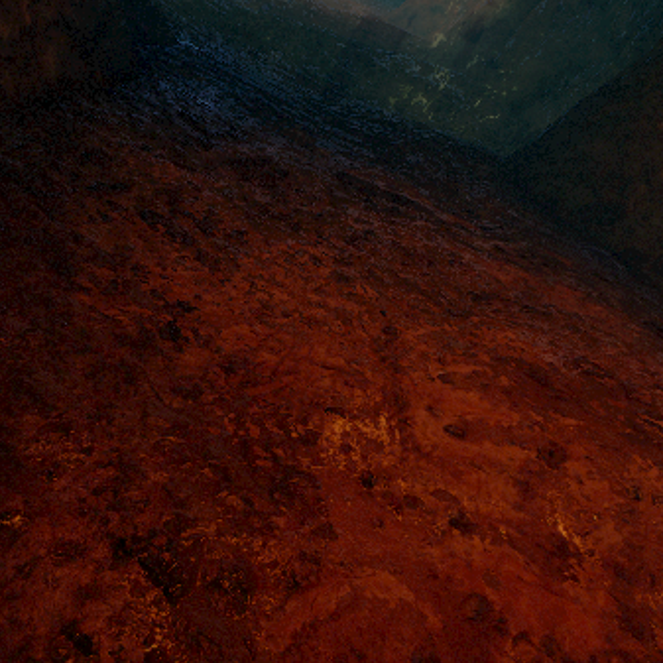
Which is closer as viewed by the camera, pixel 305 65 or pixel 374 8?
pixel 305 65

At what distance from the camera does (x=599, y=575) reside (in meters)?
2.00

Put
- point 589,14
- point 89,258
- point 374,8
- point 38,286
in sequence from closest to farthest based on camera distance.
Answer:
point 38,286 < point 89,258 < point 589,14 < point 374,8

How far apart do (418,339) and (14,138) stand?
6.89ft

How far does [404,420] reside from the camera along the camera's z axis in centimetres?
233

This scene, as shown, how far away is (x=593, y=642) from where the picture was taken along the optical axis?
175cm

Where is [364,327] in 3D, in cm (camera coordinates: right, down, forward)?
(13, 1, 280)

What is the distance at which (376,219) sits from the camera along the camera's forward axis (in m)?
3.80

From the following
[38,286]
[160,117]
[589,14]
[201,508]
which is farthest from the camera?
[589,14]

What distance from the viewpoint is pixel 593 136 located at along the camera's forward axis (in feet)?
18.0

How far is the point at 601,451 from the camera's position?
2482 millimetres

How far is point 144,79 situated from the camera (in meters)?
4.47

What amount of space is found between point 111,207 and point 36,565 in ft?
6.18

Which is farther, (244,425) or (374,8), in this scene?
(374,8)

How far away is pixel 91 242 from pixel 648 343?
286 centimetres

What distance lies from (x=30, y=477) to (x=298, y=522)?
0.73 m

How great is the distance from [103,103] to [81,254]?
1.66 metres

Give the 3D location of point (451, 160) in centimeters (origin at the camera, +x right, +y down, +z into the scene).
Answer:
(90, -127, 540)

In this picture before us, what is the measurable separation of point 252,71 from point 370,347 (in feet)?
13.7

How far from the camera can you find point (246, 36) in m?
6.88

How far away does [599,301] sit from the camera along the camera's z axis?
3981mm

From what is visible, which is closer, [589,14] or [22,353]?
[22,353]

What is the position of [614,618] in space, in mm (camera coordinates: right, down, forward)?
(836, 860, 1840)
